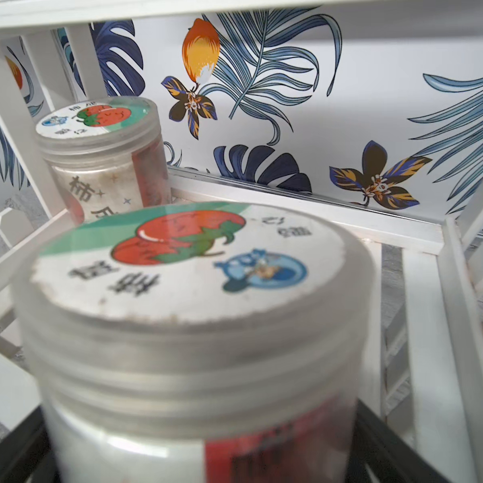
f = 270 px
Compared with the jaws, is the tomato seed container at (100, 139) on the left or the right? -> Left.
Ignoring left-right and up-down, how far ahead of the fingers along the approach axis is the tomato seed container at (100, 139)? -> Approx. 10.2 cm.
